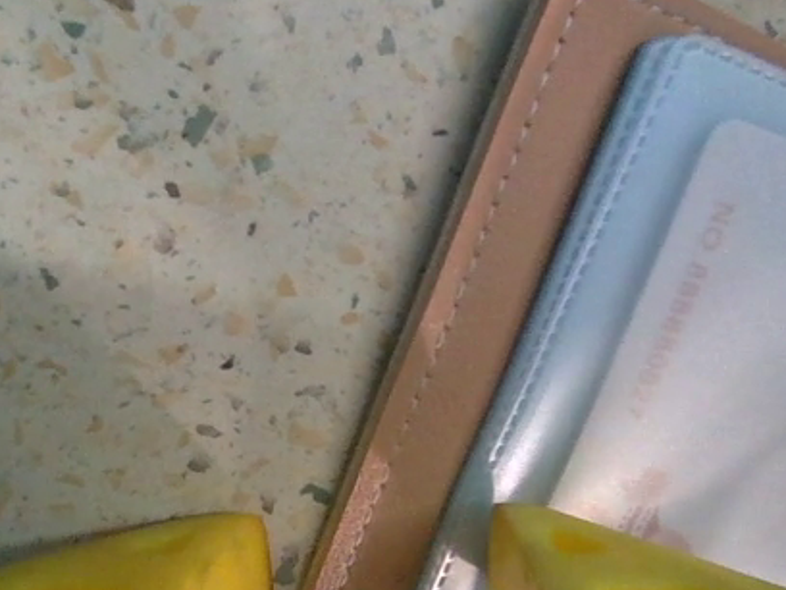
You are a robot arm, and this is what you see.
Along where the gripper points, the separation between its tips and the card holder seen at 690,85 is 0.9 cm.
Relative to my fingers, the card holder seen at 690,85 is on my right.
